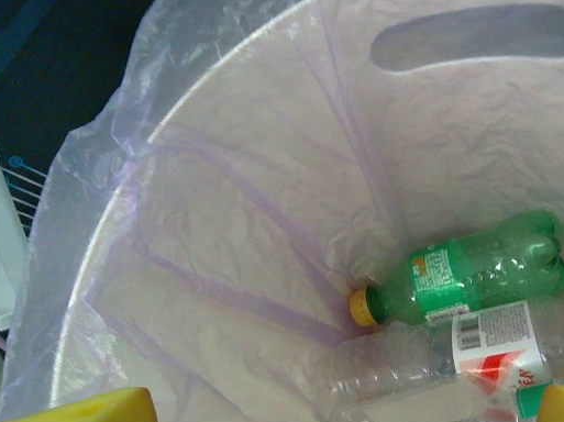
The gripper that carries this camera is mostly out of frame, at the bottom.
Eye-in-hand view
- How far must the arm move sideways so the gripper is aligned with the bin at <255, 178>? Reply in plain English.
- Something like 4.7 centimeters to the left.
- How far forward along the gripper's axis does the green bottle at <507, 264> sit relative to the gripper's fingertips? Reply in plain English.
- Roughly 18.7 centimeters.
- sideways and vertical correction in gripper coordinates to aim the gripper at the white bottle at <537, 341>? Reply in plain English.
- It's 11.2 centimeters to the right and 8.4 centimeters down in the gripper's frame.
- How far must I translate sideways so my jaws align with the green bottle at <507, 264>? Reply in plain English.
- Best guess: 11.1 centimeters to the right.
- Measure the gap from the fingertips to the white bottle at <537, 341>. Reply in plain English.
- Something like 19.1 centimeters.
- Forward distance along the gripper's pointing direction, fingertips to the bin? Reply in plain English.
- About 15.6 centimeters, forward only.
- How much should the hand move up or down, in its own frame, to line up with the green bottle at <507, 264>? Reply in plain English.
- It's 6.4 centimeters down.
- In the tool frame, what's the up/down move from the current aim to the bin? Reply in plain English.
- You need 0.4 centimeters up.
